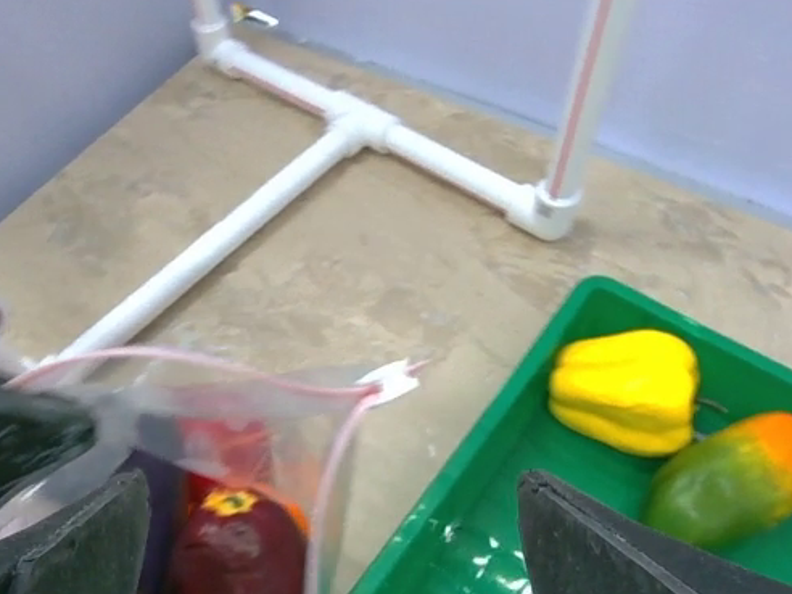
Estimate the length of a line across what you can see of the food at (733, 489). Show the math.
Real size ≈ 5.8 cm
Edge pixels: (708, 438), (756, 533)
Apparent size = √((756 − 708)² + (533 − 438)²) = 106 px
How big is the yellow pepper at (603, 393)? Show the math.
Real size ≈ 8.4 cm
Edge pixels: (549, 393), (696, 393)
Apparent size = 696 − 549 = 147 px
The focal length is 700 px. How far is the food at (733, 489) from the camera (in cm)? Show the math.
Depth = focal length × real size ÷ apparent size = 700 × 5.8 ÷ 106 = 38.3 cm
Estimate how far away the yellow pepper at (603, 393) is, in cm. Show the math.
Depth = focal length × real size ÷ apparent size = 700 × 8.4 ÷ 147 = 40.0 cm
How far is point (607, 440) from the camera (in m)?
0.443
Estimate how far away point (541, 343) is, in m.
0.442
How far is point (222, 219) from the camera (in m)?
0.554
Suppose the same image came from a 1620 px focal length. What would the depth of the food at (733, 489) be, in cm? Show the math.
Depth = focal length × real size ÷ apparent size = 1620 × 5.8 ÷ 106 = 88.6 cm
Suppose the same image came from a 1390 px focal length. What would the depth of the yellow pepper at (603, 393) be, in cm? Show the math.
Depth = focal length × real size ÷ apparent size = 1390 × 8.4 ÷ 147 = 79.4 cm
